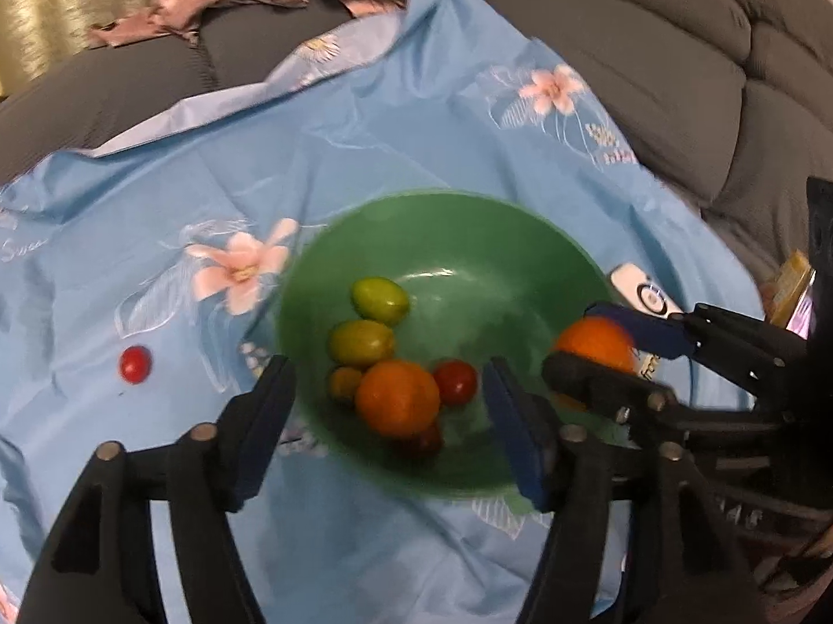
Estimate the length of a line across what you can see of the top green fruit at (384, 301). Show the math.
Actual size ≈ 4.3 cm
Edges: (351, 290), (408, 309)
Apparent size = √((408 - 351)² + (309 - 290)²) = 60 px
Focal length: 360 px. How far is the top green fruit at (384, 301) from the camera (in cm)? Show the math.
Distance from the camera = focal length × actual size / apparent size = 360 × 4.3 / 60 = 25.8 cm
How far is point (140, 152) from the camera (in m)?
0.379
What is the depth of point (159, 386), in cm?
21.9
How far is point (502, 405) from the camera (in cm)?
9.3
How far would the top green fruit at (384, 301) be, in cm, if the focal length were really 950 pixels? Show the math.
Distance from the camera = focal length × actual size / apparent size = 950 × 4.3 / 60 = 68.1 cm
